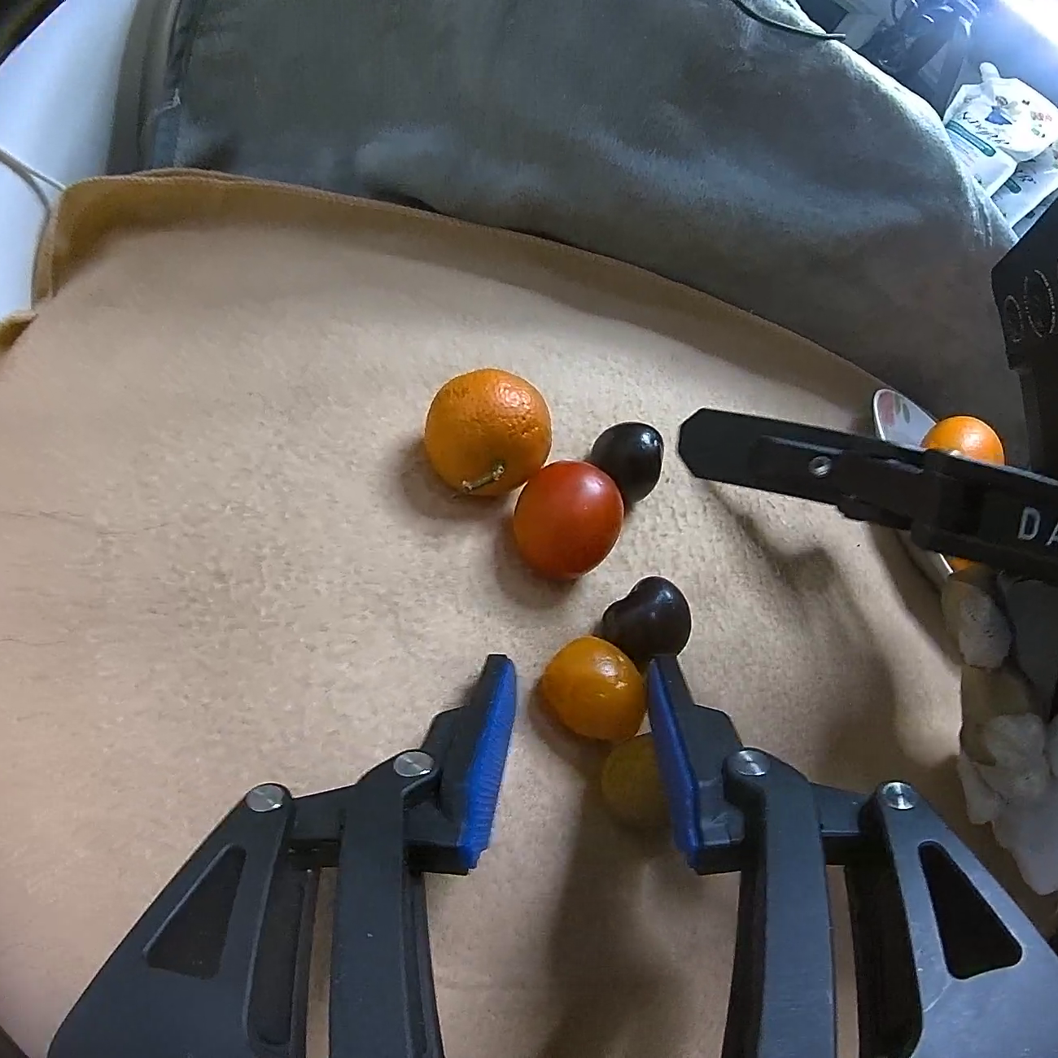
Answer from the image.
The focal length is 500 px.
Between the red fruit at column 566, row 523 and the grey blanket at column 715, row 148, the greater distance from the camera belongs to the grey blanket.
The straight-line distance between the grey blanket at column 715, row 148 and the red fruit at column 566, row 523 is nineteen centimetres.
